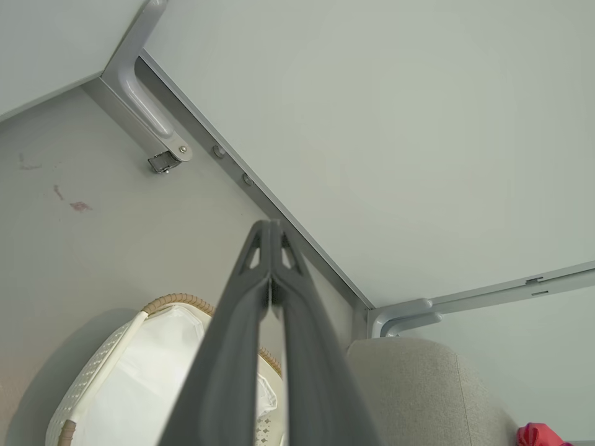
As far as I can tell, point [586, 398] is 40.7 in from the camera.
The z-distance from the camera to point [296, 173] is 27.3 in.
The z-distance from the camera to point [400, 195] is 26.9 in.
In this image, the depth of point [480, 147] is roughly 22.9 in.
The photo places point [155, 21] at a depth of 16.3 in.
